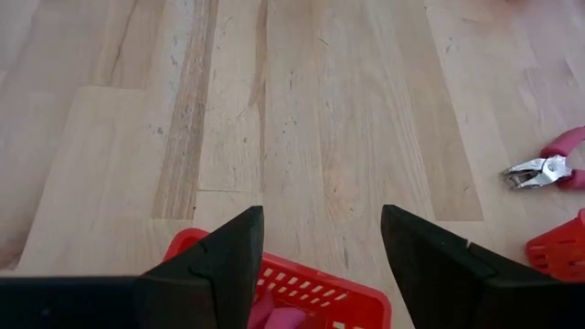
Moving the pink handle near (568, 141) which way, left or right, would make it more off-centre in the picture? Answer: right
If the photo were mistakenly rotated 180 degrees and then flipped top-to-bottom, which side of centre would the pink handle near (568, 141) be on, right or left? Answer: left
Suppose the pink-handled pliers near (545, 170) and a cup placed at the exact middle of the image trade positions. Which way does the pink-handled pliers near (545, 170) travel, left or right? Answer: left
